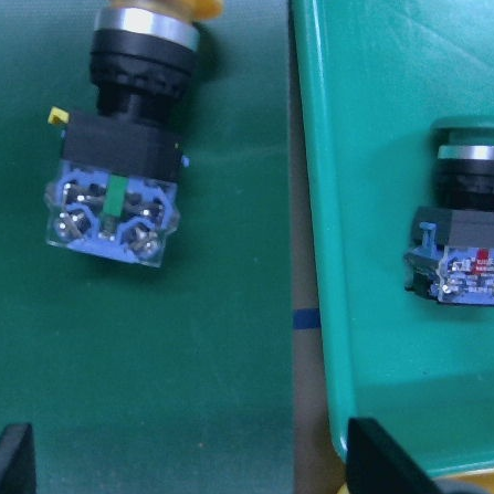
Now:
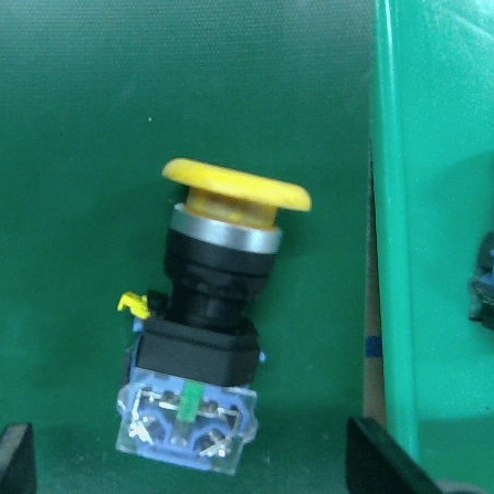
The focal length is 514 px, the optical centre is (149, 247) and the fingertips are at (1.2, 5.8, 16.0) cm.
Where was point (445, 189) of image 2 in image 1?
[377, 168]
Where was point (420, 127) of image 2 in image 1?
[352, 109]
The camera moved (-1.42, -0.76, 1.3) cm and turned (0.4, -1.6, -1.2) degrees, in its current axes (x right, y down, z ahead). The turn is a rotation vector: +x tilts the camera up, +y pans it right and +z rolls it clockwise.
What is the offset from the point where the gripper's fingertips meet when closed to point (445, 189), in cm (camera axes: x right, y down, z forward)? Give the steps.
Match in image 1: (377, 168)
Lens distortion: small
Corrected for the turn = (377, 168) rotated by (-0.4, 1.6, 1.2) degrees = (396, 176)
Disparity in x = 396 - 445 = -49 px
Pixels from centre = 396 - 149 = 247 px
Depth = (focal length × move right - pixels from centre × move ahead) / disparity = (514 × (-1.42) - 247 × 1.3) / (-49) = (-729.88 - 321.1) / (-49) = -1050.98 / (-49) = 21.4 cm
Right of the camera = (x - centre x) × depth / focal length = (445 - 149) × 21.4 / 514 = 12.3 cm
Down from the camera = (y - centre y) × depth / focal length = (189 - 247) × 21.4 / 514 = -2.4 cm
From the fingertips = (right, down, depth) - fingertips = (12.3, -2.4, 21.4) - (1.2, 5.8, 16.0) = (11.1, -8.2, 5.4) cm
Would the fingertips close on that exact spot? no
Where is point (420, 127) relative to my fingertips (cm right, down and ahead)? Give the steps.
Match in image 1: (352, 109)
Lens distortion: small
Corrected for the turn = (352, 109) rotated by (-0.4, 1.6, 1.2) degrees = (371, 116)
Disparity in x = 371 - 420 = -49 px
Pixels from centre = 371 - 149 = 222 px
Depth = (focal length × move right - pixels from centre × move ahead) / disparity = (514 × (-1.42) - 222 × 1.3) / (-49) = (-729.88 - 288.6) / (-49) = -1018.48 / (-49) = 20.8 cm
Right of the camera = (x - centre x) × depth / focal length = (420 - 149) × 20.8 / 514 = 11.0 cm
Down from the camera = (y - centre y) × depth / focal length = (127 - 247) × 20.8 / 514 = -4.9 cm
From the fingertips = (right, down, depth) - fingertips = (11.0, -4.9, 20.8) - (1.2, 5.8, 16.0) = (9.8, -10.7, 4.8) cm
Would the fingertips close on that exact spot? no
